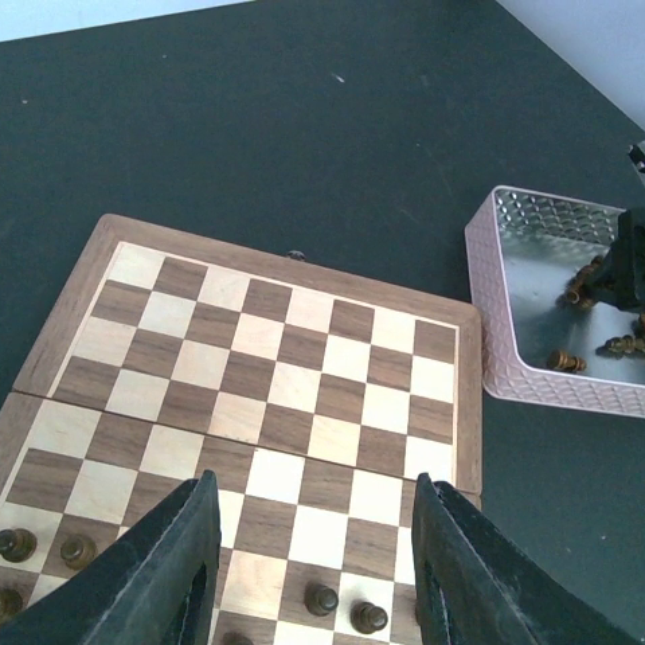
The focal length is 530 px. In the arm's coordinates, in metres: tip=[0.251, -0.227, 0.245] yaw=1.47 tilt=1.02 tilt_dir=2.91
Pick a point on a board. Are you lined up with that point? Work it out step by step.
Board: at (188, 355)
Where the gripper would land if it went straight down: (235, 601)
Error right in the picture ≈ -0.043 m
Error up in the picture ≈ 0.137 m
Picture right, in the arm's axes = (cos(yaw), sin(yaw)) = (cos(1.47), sin(1.47)) = (0.101, 0.995)
Picture up, in the arm's axes = (-sin(yaw), cos(yaw)) = (-0.995, 0.101)
Move = error right × picture right + error up × picture up = -0.043 × (0.101, 0.995) + 0.137 × (-0.995, 0.101) = (-0.141, -0.029) m
Target = tip + move = (0.251, -0.227) + (-0.141, -0.029) = (0.110, -0.256) m
Length of the move = √((-0.141)² + (-0.029)²) = 0.144 m
Lined up (within 0.02 m)? 0.144 ≥ 0.02, so no
